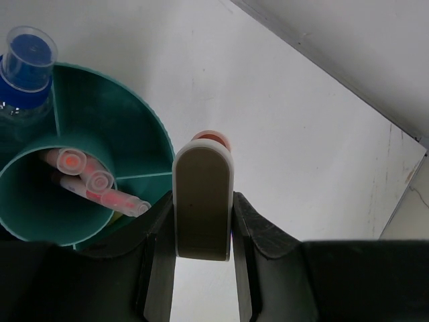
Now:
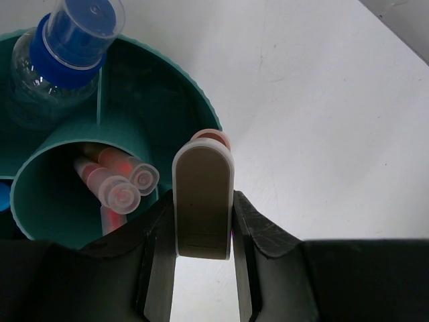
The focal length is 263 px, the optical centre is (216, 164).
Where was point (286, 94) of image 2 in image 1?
[218, 110]
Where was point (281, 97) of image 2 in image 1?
[214, 113]
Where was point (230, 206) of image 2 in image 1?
on the gripper
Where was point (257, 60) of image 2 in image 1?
[189, 82]
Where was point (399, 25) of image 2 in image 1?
[311, 51]
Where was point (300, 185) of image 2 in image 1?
[242, 190]
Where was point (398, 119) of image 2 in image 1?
[321, 127]
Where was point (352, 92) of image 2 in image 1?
[278, 106]
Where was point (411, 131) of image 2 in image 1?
[334, 138]
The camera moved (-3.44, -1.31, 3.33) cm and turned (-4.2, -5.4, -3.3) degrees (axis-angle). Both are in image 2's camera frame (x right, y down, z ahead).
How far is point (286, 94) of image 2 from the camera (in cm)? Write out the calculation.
In image 1: (218, 110)
Lens distortion: small
Corrected for the turn = (218, 110) rotated by (4.2, 5.4, 3.3) degrees = (247, 90)
Parallax in x = 247 − 286 = -39 px
Pixels from centre = 247 − 216 = 31 px
Depth = (focal length × move right − pixels from centre × move ahead) ÷ parallax = (263 × (-3.44) − 31 × 3.33) ÷ (-39) = (-904.72 − 103.23) ÷ (-39) = -1007.95 ÷ (-39) = 25.8 cm
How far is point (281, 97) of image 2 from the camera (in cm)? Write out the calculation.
In image 1: (214, 113)
Lens distortion: small
Corrected for the turn = (214, 113) rotated by (4.2, 5.4, 3.3) degrees = (243, 93)
Parallax in x = 243 − 281 = -38 px
Pixels from centre = 243 − 216 = 27 px
Depth = (focal length × move right − pixels from centre × move ahead) ÷ parallax = (263 × (-3.44) − 27 × 3.33) ÷ (-38) = (-904.72 − 89.91) ÷ (-38) = -994.63 ÷ (-38) = 26.2 cm
